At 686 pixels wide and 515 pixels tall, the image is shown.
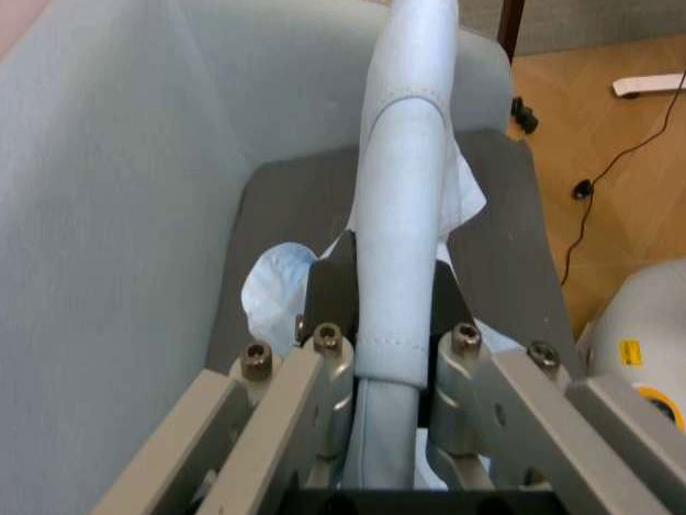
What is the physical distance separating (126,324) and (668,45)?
1.876 meters

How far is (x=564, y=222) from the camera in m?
1.084

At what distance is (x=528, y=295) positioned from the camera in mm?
566

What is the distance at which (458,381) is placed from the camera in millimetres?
94

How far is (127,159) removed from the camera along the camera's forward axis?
478 mm

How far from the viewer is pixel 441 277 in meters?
0.122

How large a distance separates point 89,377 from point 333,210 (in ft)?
1.449

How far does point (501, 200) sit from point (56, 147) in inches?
25.97

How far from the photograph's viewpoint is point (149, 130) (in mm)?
524

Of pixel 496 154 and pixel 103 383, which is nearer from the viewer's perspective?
pixel 103 383

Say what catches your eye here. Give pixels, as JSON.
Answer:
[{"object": "folded blue fabric", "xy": [398, 246]}]

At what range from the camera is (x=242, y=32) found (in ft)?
2.030

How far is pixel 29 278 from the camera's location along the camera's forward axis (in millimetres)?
348

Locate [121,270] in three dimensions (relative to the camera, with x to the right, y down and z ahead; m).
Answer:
(-0.286, 0.013, 0.454)

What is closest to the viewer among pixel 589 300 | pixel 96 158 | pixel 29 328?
pixel 29 328

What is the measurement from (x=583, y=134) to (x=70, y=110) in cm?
141.2

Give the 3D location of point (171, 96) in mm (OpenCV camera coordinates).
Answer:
(-280, -197, 578)

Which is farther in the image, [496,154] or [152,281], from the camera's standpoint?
[496,154]
